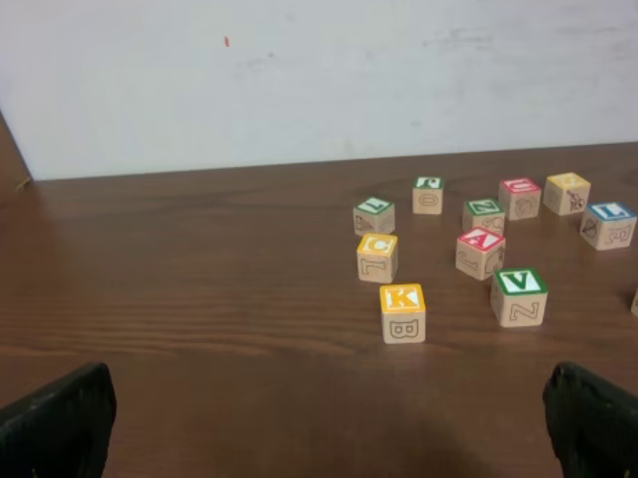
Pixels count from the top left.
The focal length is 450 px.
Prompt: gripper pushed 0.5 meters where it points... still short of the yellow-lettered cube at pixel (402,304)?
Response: no

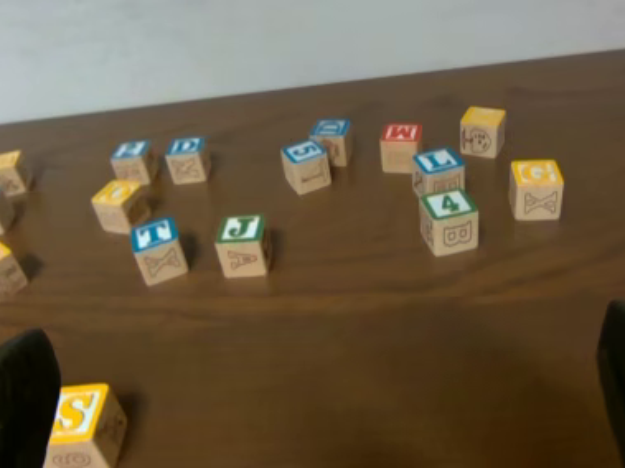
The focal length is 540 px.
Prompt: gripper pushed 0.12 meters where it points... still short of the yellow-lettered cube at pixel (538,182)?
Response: yes

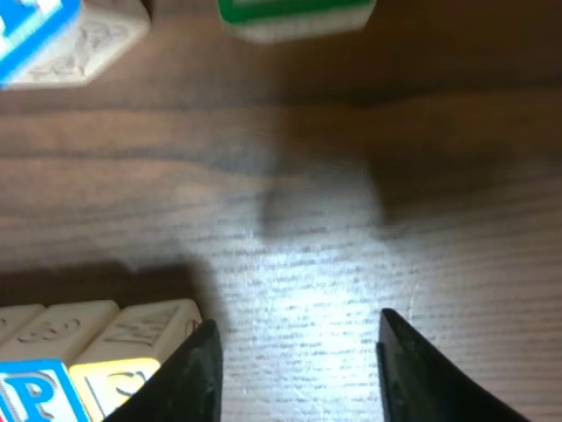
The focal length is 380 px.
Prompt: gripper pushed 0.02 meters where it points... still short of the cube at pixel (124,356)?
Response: no

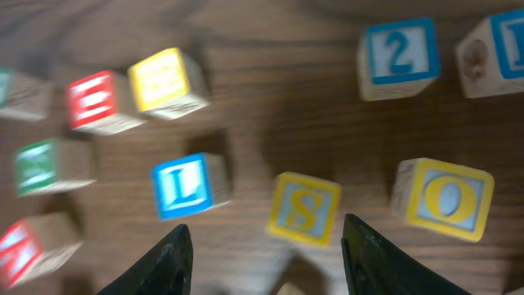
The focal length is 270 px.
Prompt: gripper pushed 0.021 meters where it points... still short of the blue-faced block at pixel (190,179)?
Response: yes

